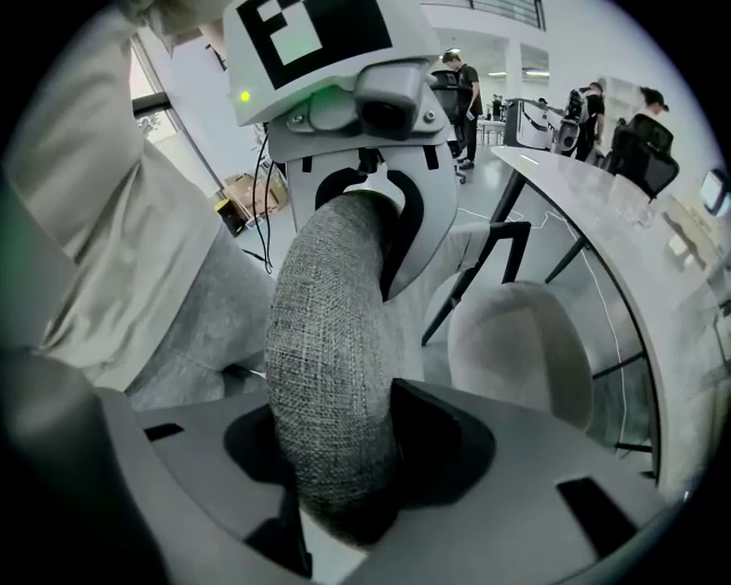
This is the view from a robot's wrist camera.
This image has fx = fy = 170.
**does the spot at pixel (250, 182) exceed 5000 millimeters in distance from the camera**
No.

